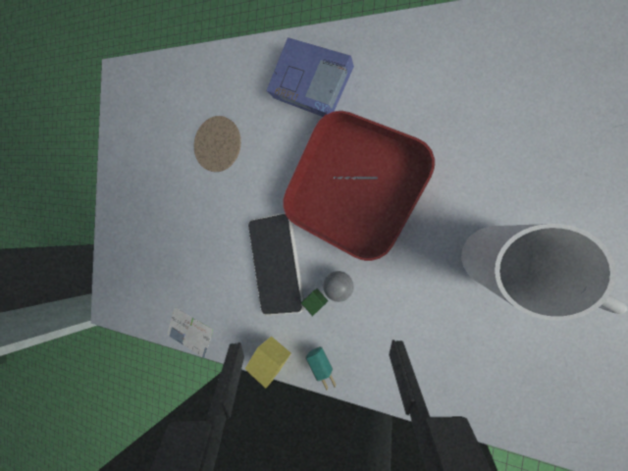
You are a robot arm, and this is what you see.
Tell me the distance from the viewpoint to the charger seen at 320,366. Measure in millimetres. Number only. 338
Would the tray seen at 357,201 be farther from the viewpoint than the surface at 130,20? no
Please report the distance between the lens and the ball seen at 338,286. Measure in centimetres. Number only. 31
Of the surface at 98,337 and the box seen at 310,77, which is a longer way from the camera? surface at 98,337
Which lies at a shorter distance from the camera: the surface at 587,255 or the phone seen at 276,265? surface at 587,255
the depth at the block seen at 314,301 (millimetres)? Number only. 338
